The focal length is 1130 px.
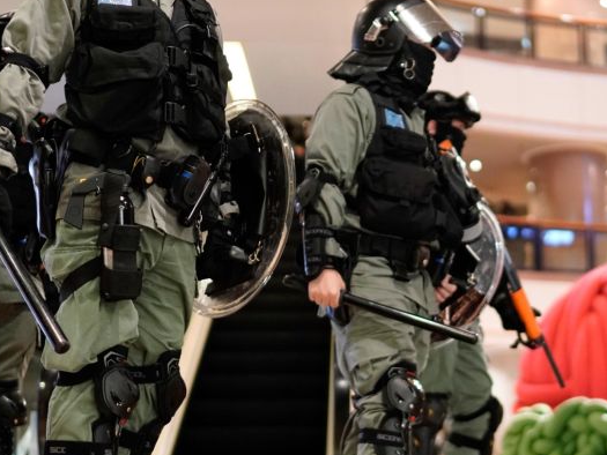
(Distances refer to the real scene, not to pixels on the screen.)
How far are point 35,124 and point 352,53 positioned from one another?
3.93 ft

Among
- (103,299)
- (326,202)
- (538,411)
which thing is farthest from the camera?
(538,411)

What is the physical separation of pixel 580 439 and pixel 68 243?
14.8ft

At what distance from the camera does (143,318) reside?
3.00 m

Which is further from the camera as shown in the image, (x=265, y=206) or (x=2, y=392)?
(x=2, y=392)

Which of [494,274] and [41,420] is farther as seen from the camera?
[41,420]

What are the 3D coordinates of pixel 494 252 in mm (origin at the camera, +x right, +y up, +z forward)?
(794, -104, 4647)

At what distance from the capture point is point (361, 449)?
3.41 metres

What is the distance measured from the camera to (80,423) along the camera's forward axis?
2.82 metres

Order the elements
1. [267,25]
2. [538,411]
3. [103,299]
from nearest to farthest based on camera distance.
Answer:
[103,299]
[267,25]
[538,411]

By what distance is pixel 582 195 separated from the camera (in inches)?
726

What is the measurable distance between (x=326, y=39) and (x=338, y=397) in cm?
196

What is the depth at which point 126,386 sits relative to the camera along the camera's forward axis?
2.82 meters

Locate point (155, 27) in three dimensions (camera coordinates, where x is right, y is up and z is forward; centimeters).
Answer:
(-39, 53, 304)

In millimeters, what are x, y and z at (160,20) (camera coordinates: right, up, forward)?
(-379, 554, 3074)

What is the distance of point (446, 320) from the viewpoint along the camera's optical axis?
14.3ft

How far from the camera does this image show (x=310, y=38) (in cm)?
612

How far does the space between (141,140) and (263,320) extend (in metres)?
5.99

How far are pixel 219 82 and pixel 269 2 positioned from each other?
2791 mm

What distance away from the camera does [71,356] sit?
2825mm

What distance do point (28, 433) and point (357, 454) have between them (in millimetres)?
3482

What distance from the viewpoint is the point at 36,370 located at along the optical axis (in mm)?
7091

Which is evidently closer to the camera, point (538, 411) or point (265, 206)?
point (265, 206)
